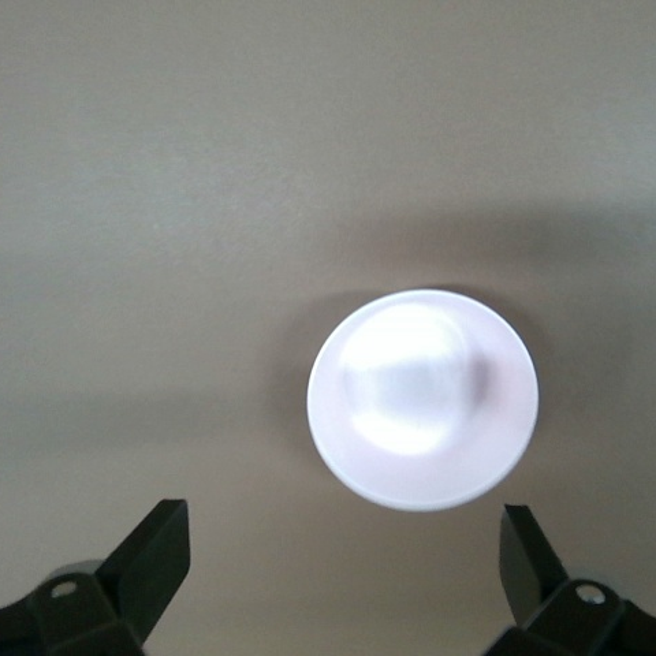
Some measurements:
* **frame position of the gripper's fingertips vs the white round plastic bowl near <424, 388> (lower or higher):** lower
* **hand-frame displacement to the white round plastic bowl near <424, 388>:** right: 0.04 m / up: 0.02 m / forward: 0.14 m
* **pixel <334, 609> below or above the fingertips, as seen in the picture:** below
